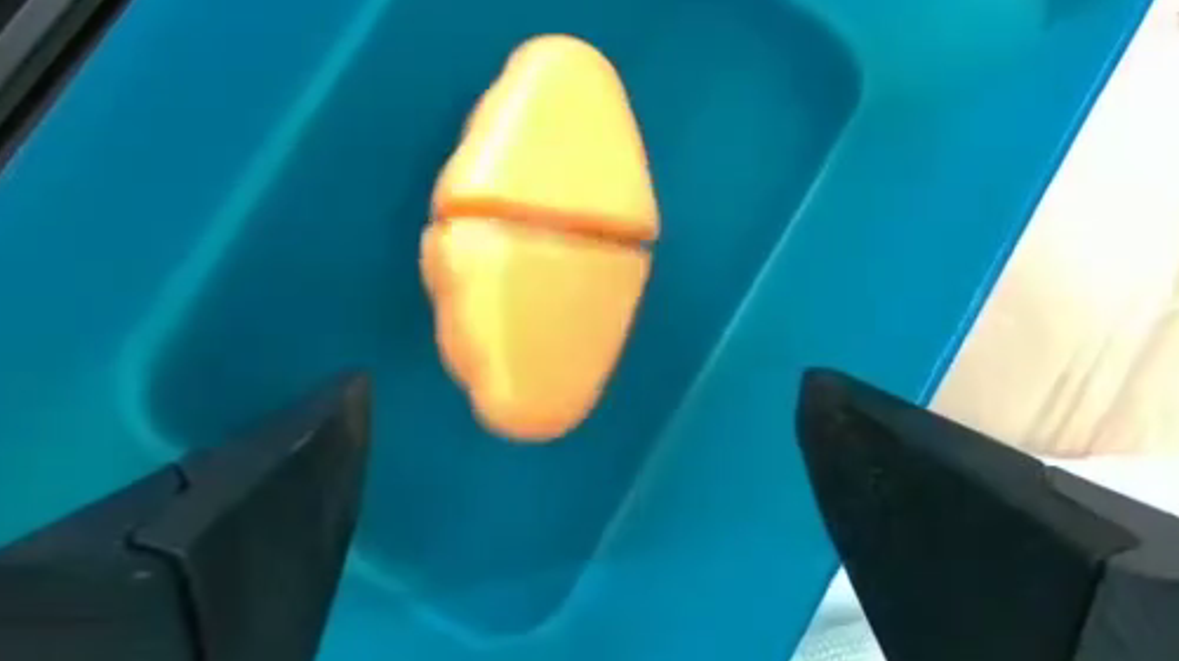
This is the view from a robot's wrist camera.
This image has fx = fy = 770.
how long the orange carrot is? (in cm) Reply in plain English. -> 7.2 cm end to end.
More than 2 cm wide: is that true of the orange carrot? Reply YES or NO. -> YES
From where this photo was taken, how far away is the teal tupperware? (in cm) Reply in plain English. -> Looks like 15.5 cm.
